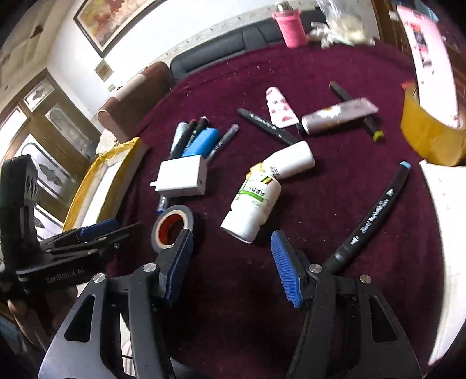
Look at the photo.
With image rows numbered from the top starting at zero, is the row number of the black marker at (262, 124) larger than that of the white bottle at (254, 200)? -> No
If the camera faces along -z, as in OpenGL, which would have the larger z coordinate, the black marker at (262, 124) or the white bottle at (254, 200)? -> The white bottle
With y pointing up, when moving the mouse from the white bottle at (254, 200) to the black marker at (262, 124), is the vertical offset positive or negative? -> Positive
